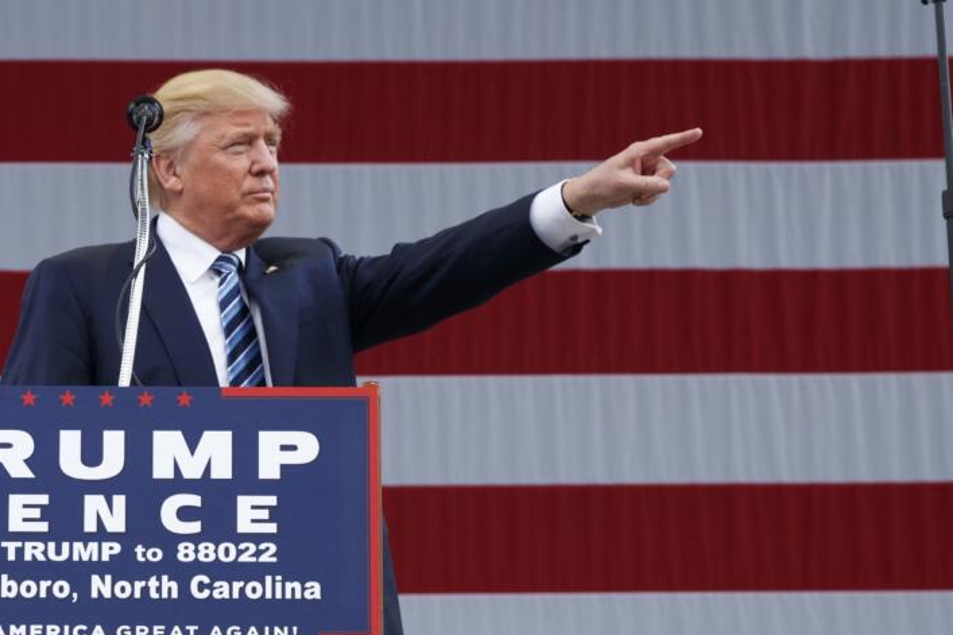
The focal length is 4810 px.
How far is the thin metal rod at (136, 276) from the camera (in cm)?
662.9
